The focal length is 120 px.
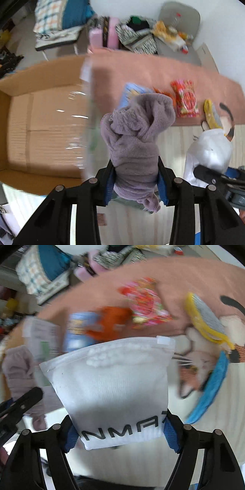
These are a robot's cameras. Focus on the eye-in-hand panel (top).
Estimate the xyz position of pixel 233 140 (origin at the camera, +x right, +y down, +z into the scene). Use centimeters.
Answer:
(47.6, 7.2, 32.1)

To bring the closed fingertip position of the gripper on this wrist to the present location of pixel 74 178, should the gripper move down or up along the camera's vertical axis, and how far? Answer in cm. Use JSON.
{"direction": "down", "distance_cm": 10.2}

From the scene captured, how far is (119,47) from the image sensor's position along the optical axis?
782mm

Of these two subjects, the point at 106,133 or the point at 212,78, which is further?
the point at 212,78

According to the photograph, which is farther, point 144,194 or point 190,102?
point 190,102

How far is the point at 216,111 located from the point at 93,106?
0.440 meters

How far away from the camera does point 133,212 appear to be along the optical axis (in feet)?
0.830

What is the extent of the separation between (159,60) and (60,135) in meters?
0.393

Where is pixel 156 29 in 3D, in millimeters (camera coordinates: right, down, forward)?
(236, -721, 649)

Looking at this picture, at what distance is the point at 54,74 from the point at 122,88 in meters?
0.193

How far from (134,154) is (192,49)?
112.3 centimetres

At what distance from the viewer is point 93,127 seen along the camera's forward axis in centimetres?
28.4

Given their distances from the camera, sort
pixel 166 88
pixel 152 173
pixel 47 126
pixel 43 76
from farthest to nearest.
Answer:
pixel 166 88 → pixel 47 126 → pixel 43 76 → pixel 152 173

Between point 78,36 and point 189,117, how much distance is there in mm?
964

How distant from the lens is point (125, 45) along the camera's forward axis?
2.386 ft

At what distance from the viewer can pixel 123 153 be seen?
92 millimetres

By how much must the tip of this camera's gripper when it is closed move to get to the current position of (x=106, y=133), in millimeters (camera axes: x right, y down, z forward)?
(-28, -31, -25)

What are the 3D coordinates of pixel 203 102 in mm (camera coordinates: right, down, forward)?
(291, -76, 337)

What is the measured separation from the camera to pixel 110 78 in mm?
316

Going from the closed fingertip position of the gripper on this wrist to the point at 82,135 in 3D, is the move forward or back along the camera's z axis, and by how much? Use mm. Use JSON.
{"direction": "forward", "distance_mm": 147}

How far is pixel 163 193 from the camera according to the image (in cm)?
6.7

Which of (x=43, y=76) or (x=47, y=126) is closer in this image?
(x=43, y=76)

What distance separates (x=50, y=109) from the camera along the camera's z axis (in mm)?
278

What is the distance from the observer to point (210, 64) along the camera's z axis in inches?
23.71

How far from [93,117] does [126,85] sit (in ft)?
0.418

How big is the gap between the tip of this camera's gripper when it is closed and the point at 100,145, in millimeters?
165

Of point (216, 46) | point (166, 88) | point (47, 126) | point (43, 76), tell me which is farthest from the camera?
point (216, 46)
